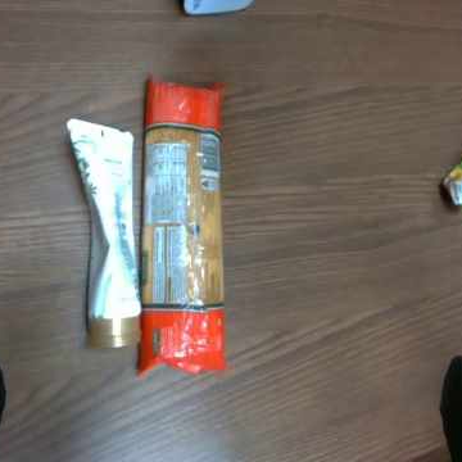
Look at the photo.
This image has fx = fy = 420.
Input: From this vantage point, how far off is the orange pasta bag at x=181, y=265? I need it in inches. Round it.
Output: The orange pasta bag at x=181, y=265 sits about 16 inches away.
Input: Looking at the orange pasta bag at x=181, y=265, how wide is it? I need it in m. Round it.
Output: About 0.08 meters.
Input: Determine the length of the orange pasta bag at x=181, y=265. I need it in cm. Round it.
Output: It measures roughly 29 centimeters.
